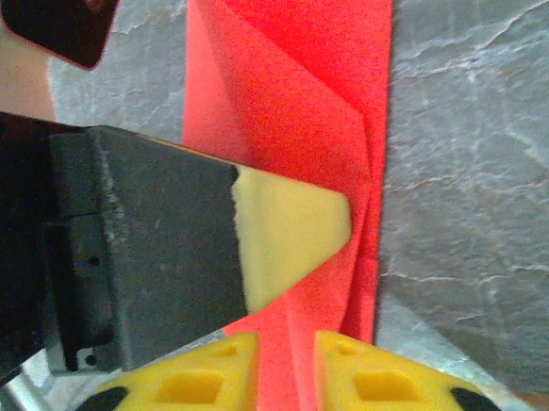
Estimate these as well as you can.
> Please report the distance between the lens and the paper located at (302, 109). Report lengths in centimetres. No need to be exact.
12 cm.
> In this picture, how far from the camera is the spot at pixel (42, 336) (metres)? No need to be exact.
Estimated at 0.09 m.
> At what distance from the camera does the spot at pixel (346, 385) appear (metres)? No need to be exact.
0.06 m.
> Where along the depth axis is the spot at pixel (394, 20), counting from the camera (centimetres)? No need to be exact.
Somewhere near 10 cm.
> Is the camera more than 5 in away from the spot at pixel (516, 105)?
No.
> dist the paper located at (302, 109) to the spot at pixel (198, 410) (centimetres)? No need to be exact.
roughly 9 cm
